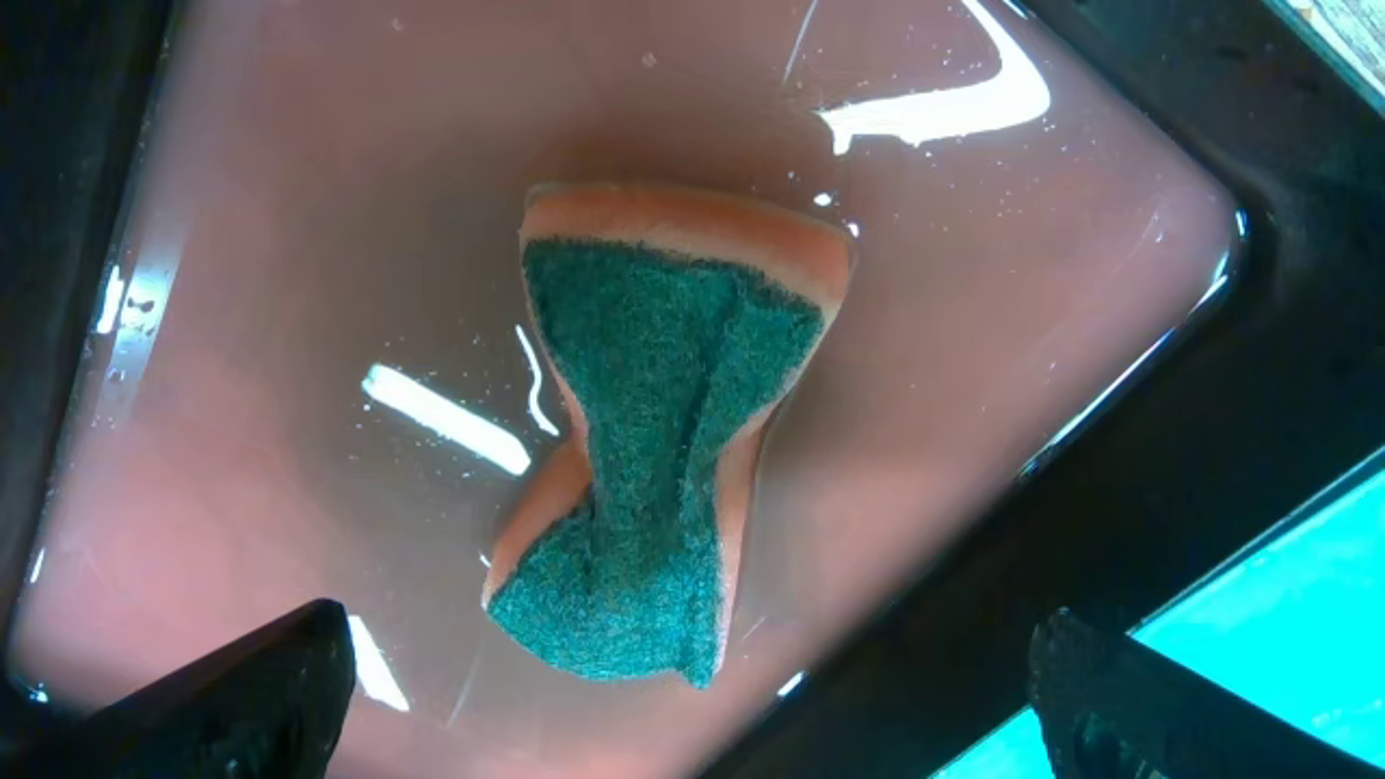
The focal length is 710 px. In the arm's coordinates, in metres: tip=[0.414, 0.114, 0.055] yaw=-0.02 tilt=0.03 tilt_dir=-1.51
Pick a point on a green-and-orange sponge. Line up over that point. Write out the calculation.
Green-and-orange sponge: pixel (652, 436)
Where the gripper would land: (689, 513)
Gap right in the picture ≈ -0.006 m
Gap up in the picture ≈ 0.016 m
Picture right, in the arm's axes = (cos(yaw), sin(yaw)) = (cos(-0.02), sin(-0.02)) = (1.000, -0.020)
Picture up, in the arm's axes = (-sin(yaw), cos(yaw)) = (0.020, 1.000)
Move = gap right * picture right + gap up * picture up = -0.006 * (1.000, -0.020) + 0.016 * (0.020, 1.000) = (-0.006, 0.016) m
Target = tip + move = (0.414, 0.114) + (-0.006, 0.016) = (0.408, 0.130) m
Length of the move = sqrt((-0.006)^2 + 0.016^2) = 0.017 m
Lined up before the move (within 0.02 m)? 0.017 < 0.02, so yes
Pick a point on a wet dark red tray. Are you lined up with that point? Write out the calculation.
Wet dark red tray: pixel (284, 325)
Where the gripper would land: (689, 513)
Gap right in the picture ≈ -0.078 m
Gap up in the picture ≈ 0.022 m
Picture right, in the arm's axes = (cos(yaw), sin(yaw)) = (cos(-0.02), sin(-0.02)) = (1.000, -0.020)
Picture up, in the arm's axes = (-sin(yaw), cos(yaw)) = (0.020, 1.000)
Move = gap right * picture right + gap up * picture up = -0.078 * (1.000, -0.020) + 0.022 * (0.020, 1.000) = (-0.078, 0.024) m
Target = tip + move = (0.414, 0.114) + (-0.078, 0.024) = (0.336, 0.138) m
Length of the move = sqrt((-0.078)^2 + 0.024^2) = 0.082 m
Lined up (within 0.02 m)? 0.082 >= 0.02, so no
